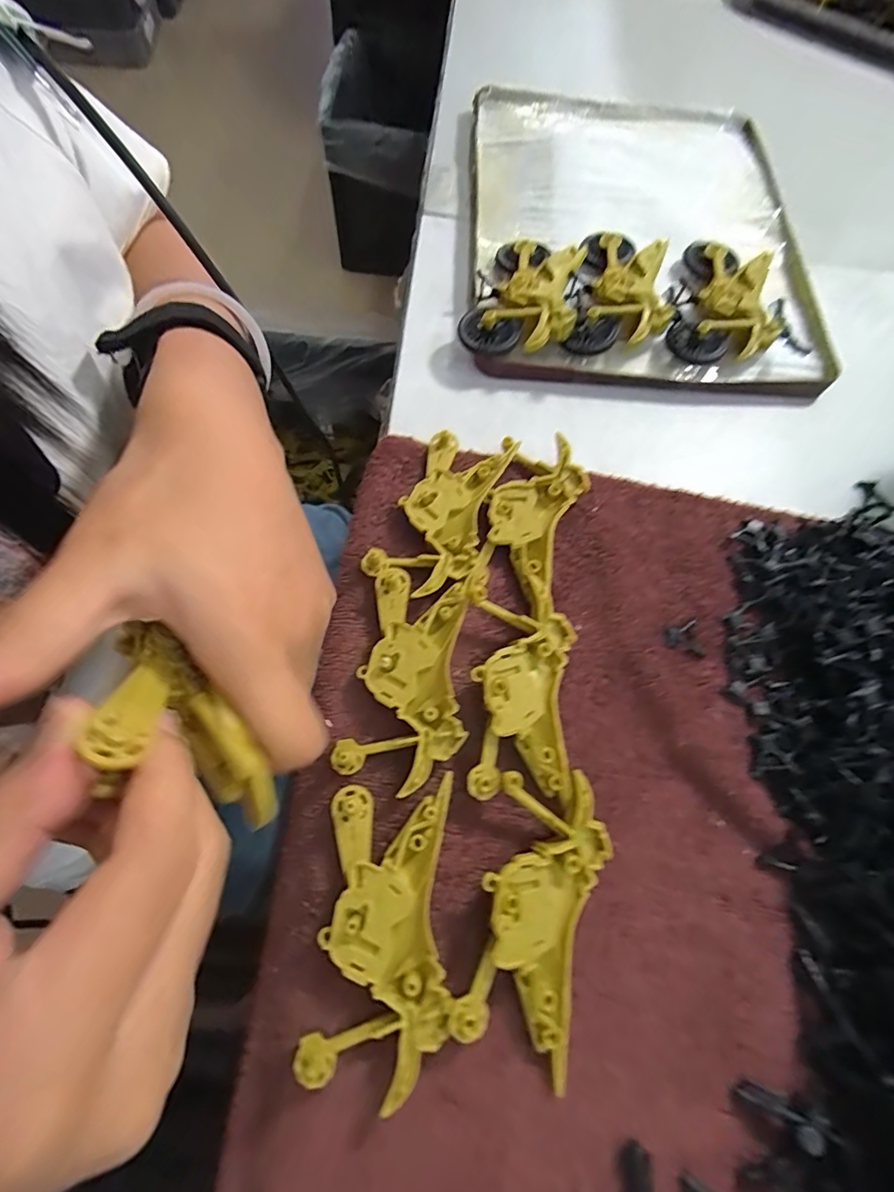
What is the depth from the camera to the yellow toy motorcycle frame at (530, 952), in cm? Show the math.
Edges: (588, 780), (536, 1051)
Actual size across the view ≈ 11.0 cm
Size in the image = sqrt((588 - 536)^2 + (1051 - 780)^2) = 276 px
Focal length ≈ 490 px
Distance = focal length * actual size / size in the image = 490 * 11.0 / 276 = 19.5 cm
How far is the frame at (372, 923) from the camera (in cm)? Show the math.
Edges: (443, 776), (393, 1113)
Actual size across the view ≈ 13.4 cm
Size in the image = sqrt((443 - 393)^2 + (1113 - 776)^2) = 341 px
Distance = focal length * actual size / size in the image = 490 * 13.4 / 341 = 19.3 cm
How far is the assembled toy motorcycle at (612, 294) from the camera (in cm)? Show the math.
Edges: (607, 232), (608, 348)
Actual size across the view ≈ 7.6 cm
Size in the image = sqrt((608 - 607)^2 + (348 - 232)^2) = 116 px
Distance = focal length * actual size / size in the image = 490 * 7.6 / 116 = 32.1 cm
